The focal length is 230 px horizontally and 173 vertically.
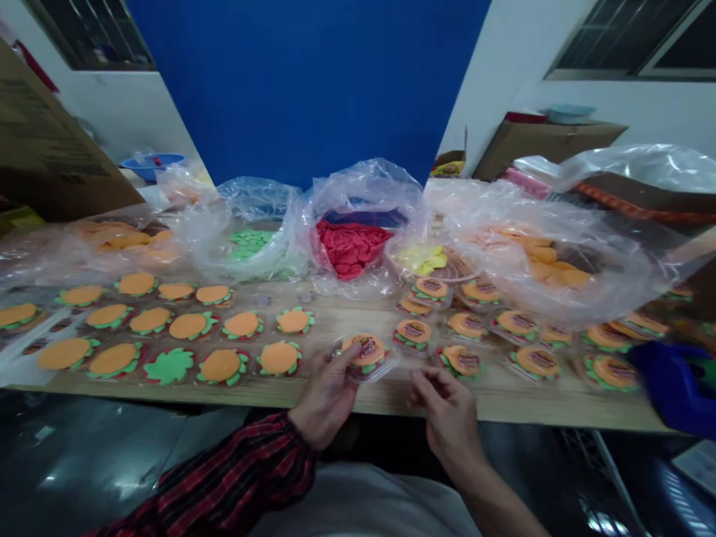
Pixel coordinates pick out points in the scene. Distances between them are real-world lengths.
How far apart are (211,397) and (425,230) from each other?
0.536 metres

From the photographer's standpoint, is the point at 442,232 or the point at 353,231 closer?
the point at 442,232

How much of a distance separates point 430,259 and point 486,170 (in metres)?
1.505

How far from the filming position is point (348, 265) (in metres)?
0.563

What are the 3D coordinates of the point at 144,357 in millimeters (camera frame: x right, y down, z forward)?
(-356, 196, 358)

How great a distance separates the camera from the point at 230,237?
2.189ft

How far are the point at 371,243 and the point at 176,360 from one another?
0.496 meters

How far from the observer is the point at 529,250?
0.630m

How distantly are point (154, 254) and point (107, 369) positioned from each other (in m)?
0.341

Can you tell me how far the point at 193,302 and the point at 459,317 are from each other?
52.7cm

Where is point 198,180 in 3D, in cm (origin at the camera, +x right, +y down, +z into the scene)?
(-57.6, -42.1, 79.0)

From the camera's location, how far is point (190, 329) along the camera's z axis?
387mm

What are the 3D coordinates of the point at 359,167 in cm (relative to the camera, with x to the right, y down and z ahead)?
(0.2, -22.1, 38.7)

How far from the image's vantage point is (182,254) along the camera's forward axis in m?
0.522

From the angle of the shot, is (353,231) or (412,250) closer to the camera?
(412,250)

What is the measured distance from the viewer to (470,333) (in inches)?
17.39

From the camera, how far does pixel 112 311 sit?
0.408 m

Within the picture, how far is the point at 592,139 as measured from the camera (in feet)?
4.786

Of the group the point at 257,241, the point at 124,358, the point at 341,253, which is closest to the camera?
the point at 124,358

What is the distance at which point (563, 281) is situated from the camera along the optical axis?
21.90 inches

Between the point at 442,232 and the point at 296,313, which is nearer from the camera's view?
the point at 296,313

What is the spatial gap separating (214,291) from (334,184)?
0.366m

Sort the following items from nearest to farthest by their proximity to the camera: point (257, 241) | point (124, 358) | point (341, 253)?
point (124, 358)
point (341, 253)
point (257, 241)
